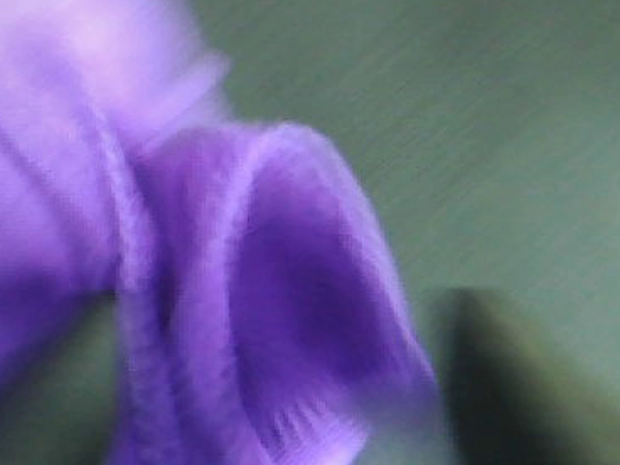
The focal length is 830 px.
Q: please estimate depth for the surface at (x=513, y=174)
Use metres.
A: Approximately 0.305 metres.
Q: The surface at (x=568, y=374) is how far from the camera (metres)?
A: It's 0.096 metres away.
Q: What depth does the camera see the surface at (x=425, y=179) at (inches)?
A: Estimated at 11.0 inches.
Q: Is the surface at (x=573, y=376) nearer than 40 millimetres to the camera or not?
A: no
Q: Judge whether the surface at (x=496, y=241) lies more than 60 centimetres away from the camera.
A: no
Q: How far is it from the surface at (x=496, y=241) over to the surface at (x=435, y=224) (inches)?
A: Close to 1.1 inches.
